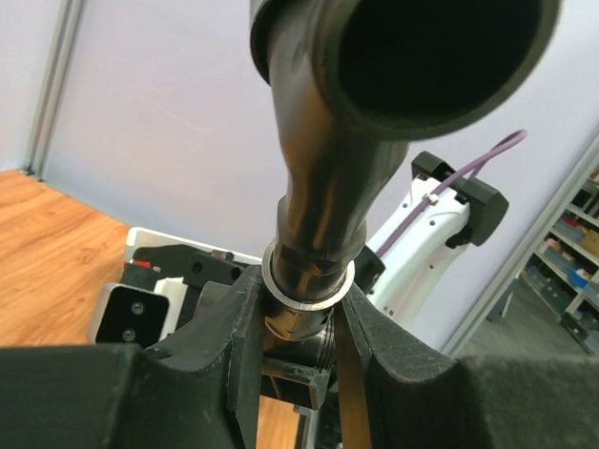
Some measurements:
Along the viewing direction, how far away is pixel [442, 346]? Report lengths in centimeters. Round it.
91 cm.
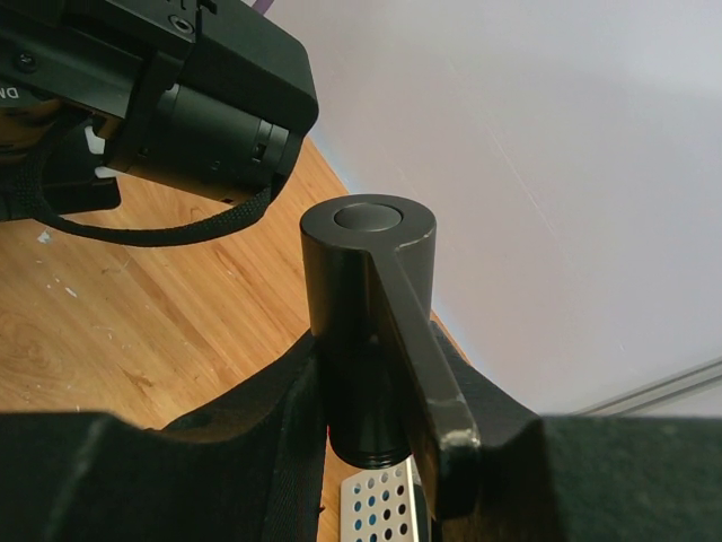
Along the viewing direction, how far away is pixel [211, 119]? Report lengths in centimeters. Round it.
17 cm.
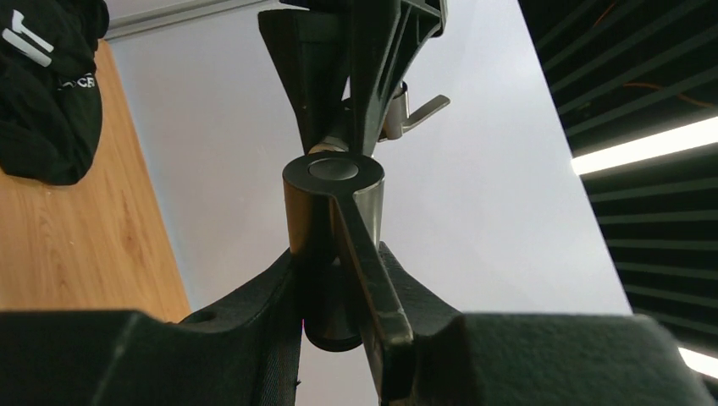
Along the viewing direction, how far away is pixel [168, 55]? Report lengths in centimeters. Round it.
78 cm.
